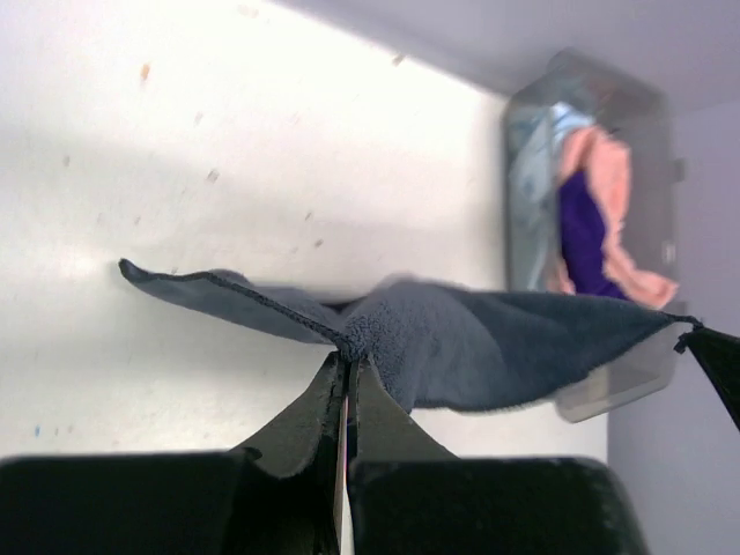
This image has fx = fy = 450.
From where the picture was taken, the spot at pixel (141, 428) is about 331 mm away.
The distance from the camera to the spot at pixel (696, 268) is 678 mm.
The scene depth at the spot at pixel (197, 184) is 360 mm.
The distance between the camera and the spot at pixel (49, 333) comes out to 300 mm.
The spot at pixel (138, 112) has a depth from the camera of 336 mm.
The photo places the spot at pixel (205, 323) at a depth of 360 mm.
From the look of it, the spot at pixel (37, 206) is 298 mm from the camera.
